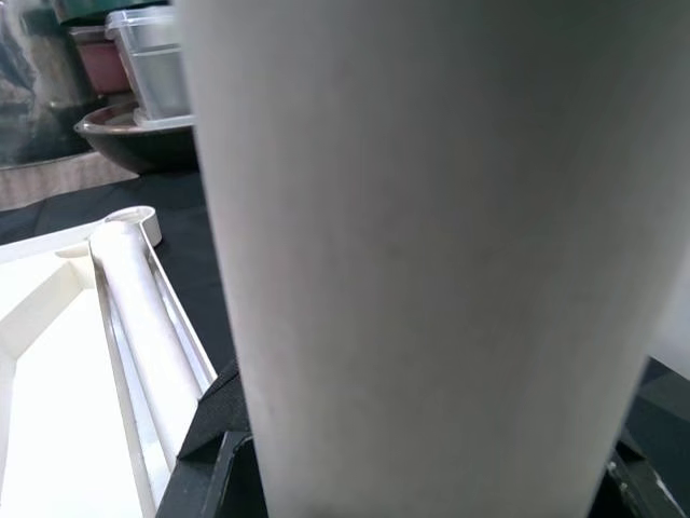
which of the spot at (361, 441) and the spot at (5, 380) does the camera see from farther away The spot at (5, 380).
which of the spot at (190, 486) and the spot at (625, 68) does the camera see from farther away The spot at (190, 486).
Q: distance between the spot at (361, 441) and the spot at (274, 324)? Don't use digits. Two centimetres.
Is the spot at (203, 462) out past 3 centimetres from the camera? Yes.
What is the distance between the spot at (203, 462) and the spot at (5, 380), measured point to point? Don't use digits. Thirty centimetres.
